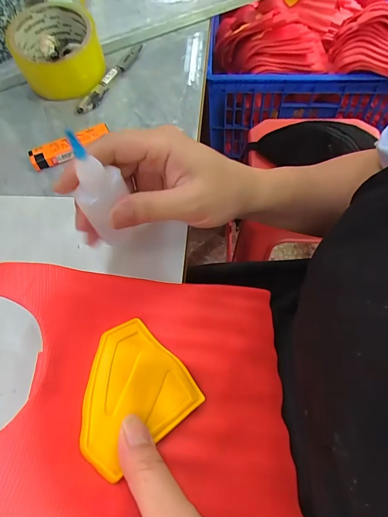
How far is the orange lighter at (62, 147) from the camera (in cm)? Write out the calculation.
Opposite edges: (29, 160), (108, 131)
True size across the view ≈ 8.4 cm
Size in pixels = √((108 - 29)² + (160 - 131)²) = 84 px
Focal length ≈ 330 px
Depth = focal length × true size / size in pixels = 330 × 8.4 / 84 = 33.0 cm
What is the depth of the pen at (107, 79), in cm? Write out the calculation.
Opposite edges: (142, 44), (79, 114)
True size across the view ≈ 10.8 cm
Size in pixels = √((142 - 79)² + (114 - 44)²) = 94 px
Depth = focal length × true size / size in pixels = 330 × 10.8 / 94 = 37.9 cm
